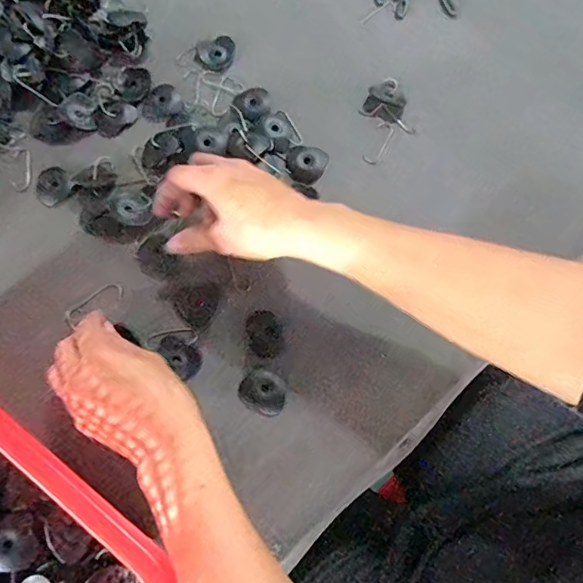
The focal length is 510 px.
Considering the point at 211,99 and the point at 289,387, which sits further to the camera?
the point at 211,99

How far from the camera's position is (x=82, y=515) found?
246 mm

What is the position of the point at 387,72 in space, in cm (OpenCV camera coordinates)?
(9.0, -20.5, 47.8)

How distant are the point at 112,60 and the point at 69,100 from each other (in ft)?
0.185

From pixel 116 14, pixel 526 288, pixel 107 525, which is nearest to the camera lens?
pixel 107 525

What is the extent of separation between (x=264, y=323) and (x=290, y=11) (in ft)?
1.049

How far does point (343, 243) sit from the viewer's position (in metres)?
0.324

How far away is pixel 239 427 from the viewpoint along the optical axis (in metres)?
0.386

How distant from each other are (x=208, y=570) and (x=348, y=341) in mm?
195

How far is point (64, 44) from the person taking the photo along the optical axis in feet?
1.508

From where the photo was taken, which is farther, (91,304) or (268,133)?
(268,133)

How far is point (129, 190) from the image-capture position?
0.435 meters

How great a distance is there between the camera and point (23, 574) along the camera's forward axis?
1.059ft

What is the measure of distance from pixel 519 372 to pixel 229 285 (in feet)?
0.731

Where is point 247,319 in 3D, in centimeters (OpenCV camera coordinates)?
(-3.5, 2.3, 40.7)

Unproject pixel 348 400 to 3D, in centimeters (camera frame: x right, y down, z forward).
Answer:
(4.5, 8.5, 39.7)

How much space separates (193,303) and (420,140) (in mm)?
253

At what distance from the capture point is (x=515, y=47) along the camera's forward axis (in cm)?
49.9

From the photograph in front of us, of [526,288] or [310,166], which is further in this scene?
[310,166]

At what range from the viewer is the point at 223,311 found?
0.409 m

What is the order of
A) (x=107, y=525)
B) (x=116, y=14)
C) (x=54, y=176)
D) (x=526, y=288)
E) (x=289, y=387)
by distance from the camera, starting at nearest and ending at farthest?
(x=107, y=525), (x=526, y=288), (x=289, y=387), (x=54, y=176), (x=116, y=14)

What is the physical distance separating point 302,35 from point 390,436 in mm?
378

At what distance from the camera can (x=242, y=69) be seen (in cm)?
48.1
